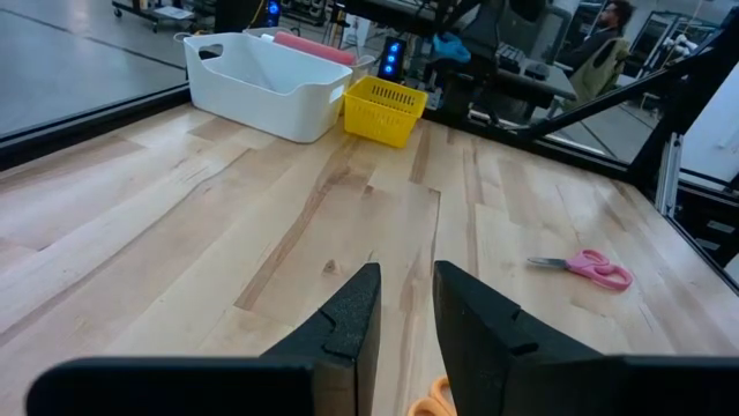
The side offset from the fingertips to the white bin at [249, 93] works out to 6 inches left.
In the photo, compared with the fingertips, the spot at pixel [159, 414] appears lower.
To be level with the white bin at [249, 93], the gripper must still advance 15 inches.
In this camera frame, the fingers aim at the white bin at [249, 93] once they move up.
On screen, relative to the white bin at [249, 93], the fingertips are lower.
